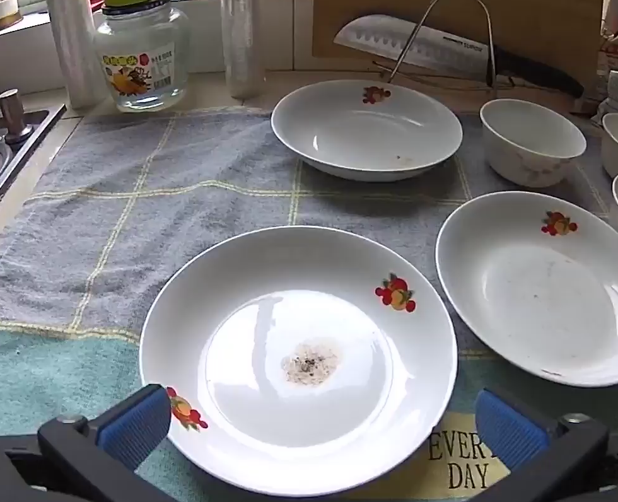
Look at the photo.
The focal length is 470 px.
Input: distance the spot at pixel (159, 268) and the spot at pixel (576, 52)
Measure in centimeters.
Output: I'd say 52.8 centimeters.
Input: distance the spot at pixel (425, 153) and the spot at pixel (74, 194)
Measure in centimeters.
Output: I'd say 33.5 centimeters.
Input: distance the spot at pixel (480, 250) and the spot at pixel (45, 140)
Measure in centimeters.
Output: I'd say 49.0 centimeters.
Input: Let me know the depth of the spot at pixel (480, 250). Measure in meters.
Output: About 0.343 meters.
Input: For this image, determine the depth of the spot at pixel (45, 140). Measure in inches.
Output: Roughly 19.4 inches.
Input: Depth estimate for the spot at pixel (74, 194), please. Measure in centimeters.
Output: It's about 40.2 centimeters away.
